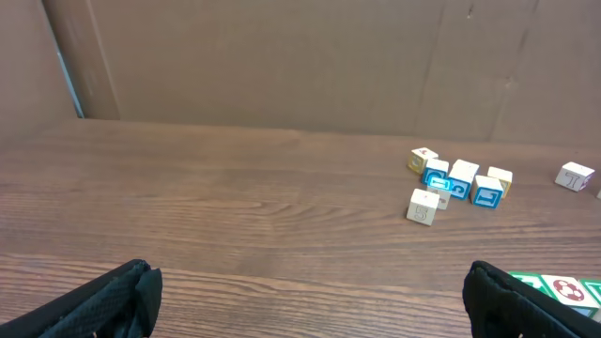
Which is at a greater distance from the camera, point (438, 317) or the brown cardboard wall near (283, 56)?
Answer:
Looks like the brown cardboard wall near (283, 56).
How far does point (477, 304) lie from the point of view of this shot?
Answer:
Its depth is about 81 mm.
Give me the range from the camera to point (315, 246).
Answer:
About 332 mm from the camera.
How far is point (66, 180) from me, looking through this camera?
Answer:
438 mm, roughly.
